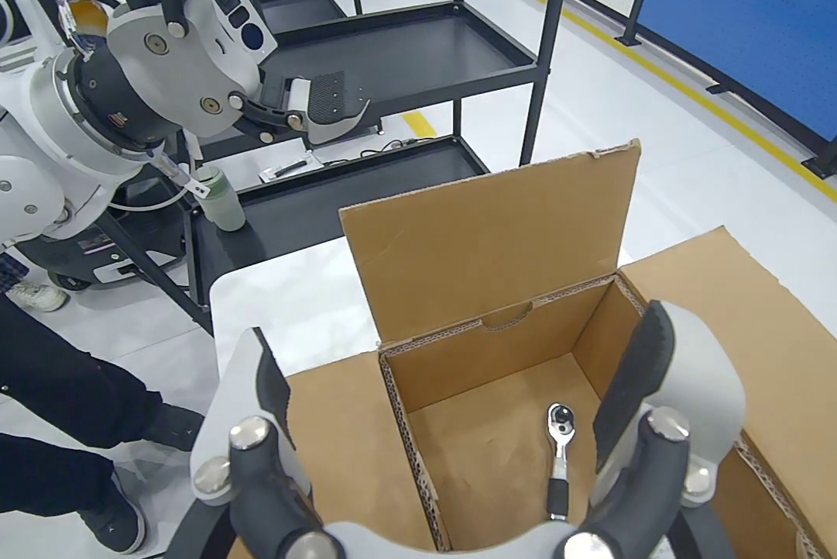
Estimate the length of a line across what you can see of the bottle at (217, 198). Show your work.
True span ≈ 13.9 cm
Endpoints: (201, 166), (233, 230)
Span in pixels = √((233 - 201)² + (230 - 166)²) = 72 px
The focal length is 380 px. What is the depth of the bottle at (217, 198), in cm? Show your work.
Depth = focal length · true span / span in pixels = 380 · 13.9 / 72 = 73.4 cm
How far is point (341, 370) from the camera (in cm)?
28.4
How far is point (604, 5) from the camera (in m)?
2.44
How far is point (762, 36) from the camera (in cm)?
179.7
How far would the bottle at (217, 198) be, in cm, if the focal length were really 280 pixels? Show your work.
Depth = focal length · true span / span in pixels = 280 · 13.9 / 72 = 54.1 cm
